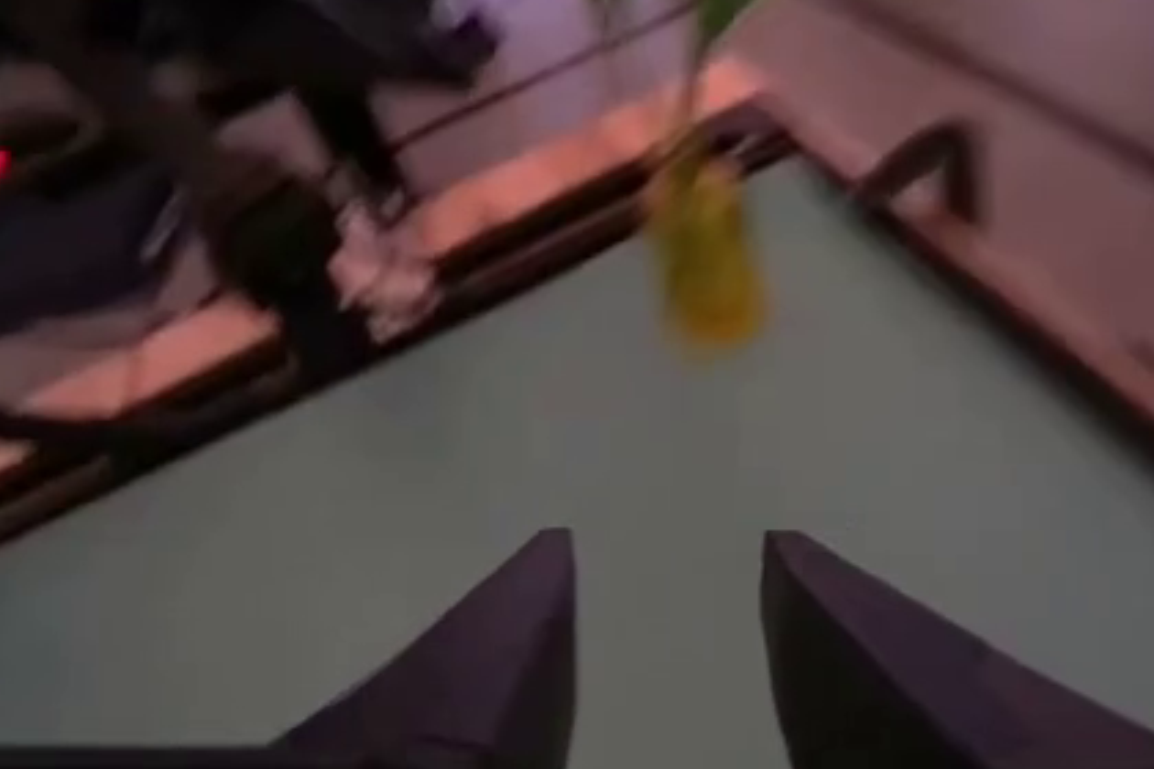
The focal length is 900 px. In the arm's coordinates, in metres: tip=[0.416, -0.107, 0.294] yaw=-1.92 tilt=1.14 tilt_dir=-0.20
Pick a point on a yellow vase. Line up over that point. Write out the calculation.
Yellow vase: pixel (704, 243)
Going straight down, the gripper lands: below the image
Offset right in the image: about -0.015 m
Offset up in the image: about 0.367 m
Image right, in the arm's axes = (cos(yaw), sin(yaw)) = (cos(-1.92), sin(-1.92)) = (-0.342, -0.940)
Image up, in the arm's axes = (-sin(yaw), cos(yaw)) = (0.940, -0.342)
Move = offset right * image right + offset up * image up = -0.015 * (-0.342, -0.940) + 0.367 * (0.940, -0.342) = (0.350, -0.111) m
New position = tip + move = (0.416, -0.107) + (0.350, -0.111) = (0.766, -0.218) m
Distance to move = sqrt(0.350^2 + (-0.111)^2) = 0.367 m
Lined up to begin with (within 0.02 m)? 0.367 >= 0.02, so no
